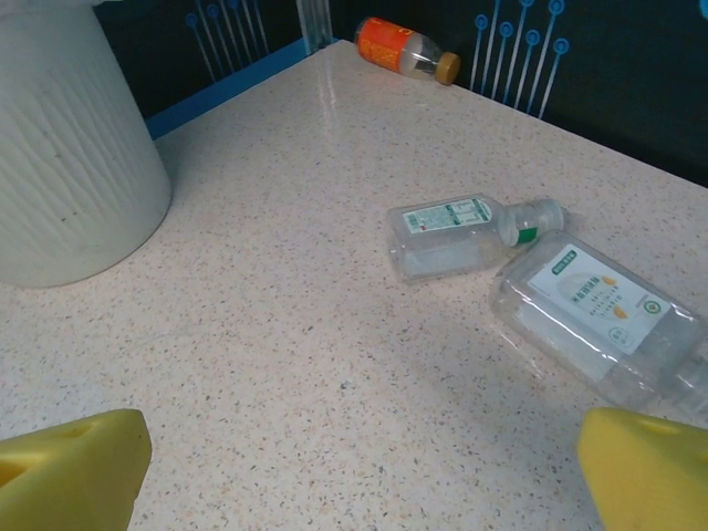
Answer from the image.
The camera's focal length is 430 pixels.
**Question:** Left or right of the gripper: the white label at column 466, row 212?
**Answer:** right

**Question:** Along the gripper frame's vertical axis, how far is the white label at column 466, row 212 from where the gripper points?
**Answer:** 5.2 cm down

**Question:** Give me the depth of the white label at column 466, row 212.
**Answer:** 38.4 cm

